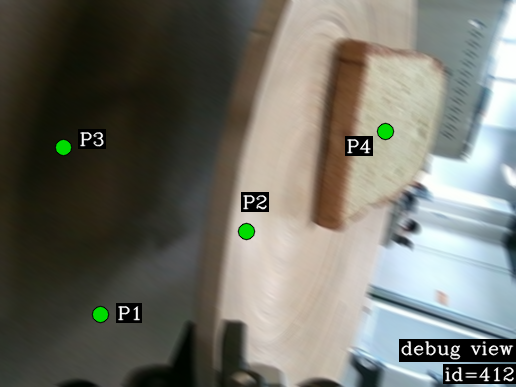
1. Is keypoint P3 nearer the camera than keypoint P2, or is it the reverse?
keypoint P3
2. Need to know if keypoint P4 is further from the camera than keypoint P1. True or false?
true
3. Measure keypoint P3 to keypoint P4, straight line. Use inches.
7.5
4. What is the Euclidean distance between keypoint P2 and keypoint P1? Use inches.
2.8
